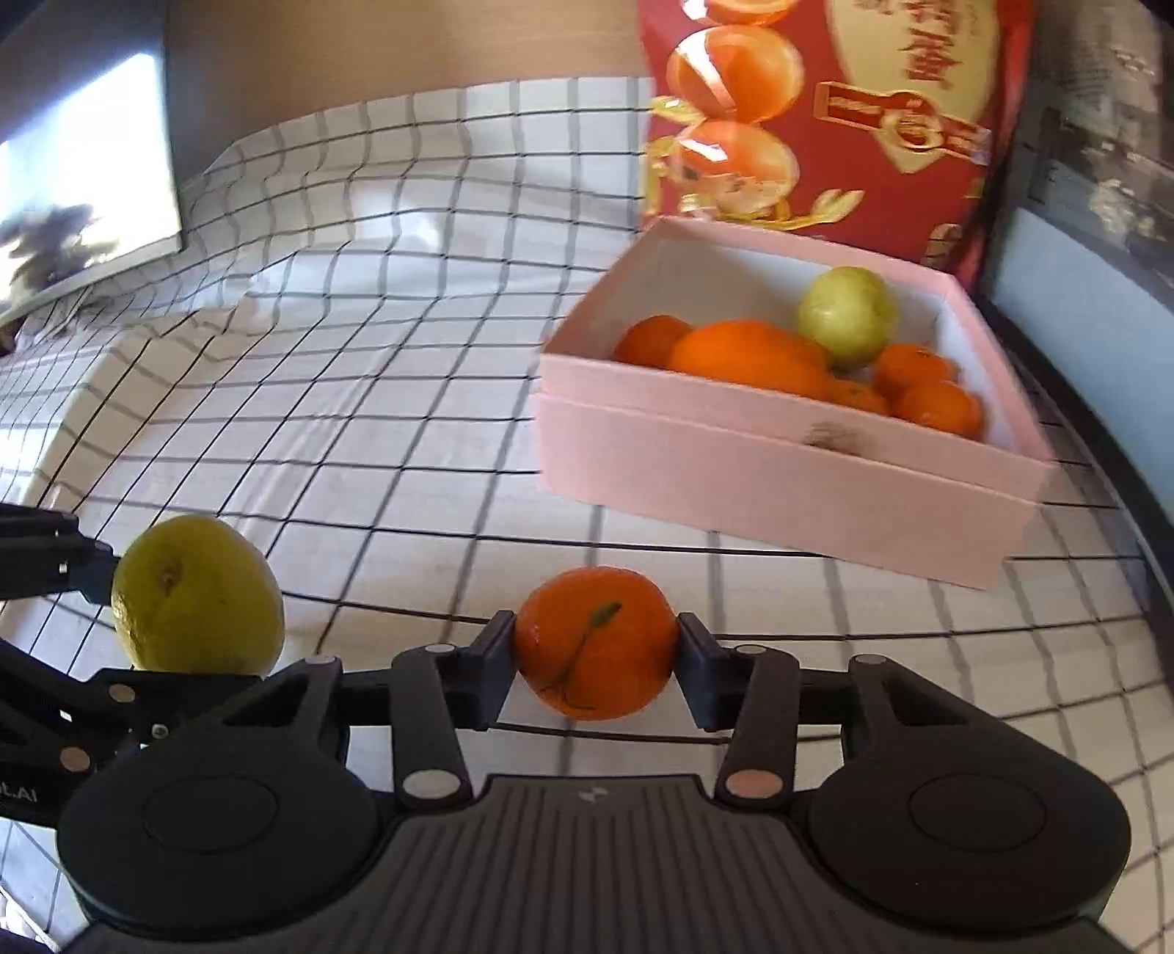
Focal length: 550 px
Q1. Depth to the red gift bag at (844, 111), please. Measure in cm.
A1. Around 24.6 centimeters

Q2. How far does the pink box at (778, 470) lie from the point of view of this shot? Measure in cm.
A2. Around 18.5 centimeters

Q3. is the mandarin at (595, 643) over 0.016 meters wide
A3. Yes

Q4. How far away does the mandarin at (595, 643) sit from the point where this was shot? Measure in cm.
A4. Around 11.1 centimeters

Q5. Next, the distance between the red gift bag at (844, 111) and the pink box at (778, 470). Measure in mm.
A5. Around 249 millimeters

